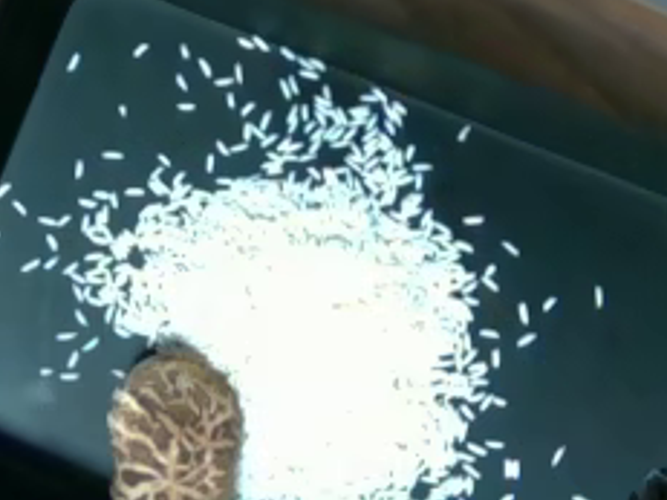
Query: how about the spot at (x=648, y=183), is it farther than 15 cm from the camera
Format: JSON
Result: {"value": true}
Query: What's the depth to the spot at (x=232, y=160) (centimeters)? A rough figure will do. Format: JSON
Result: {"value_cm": 31}
Query: So how far away from us is the spot at (x=56, y=53) in this picture (centimeters)? A rough figure will do. Format: JSON
Result: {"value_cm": 31}
Query: Compare the depth of the spot at (x=564, y=200) and the spot at (x=7, y=15); which is closer to the camera? Format: JSON
Result: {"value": "spot at (x=7, y=15)"}
Query: From where this photo was taken, how far away is the spot at (x=313, y=394) (centimeters)? A rough figure will do. Format: JSON
Result: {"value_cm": 32}
Query: Please verify whether the lens is less than 20 cm from the spot at (x=607, y=276). Format: JSON
Result: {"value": false}
Query: What is the true 3D distance from the spot at (x=607, y=276) to the spot at (x=56, y=53) (centimeters)? A rough figure will do. Format: JSON
Result: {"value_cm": 20}
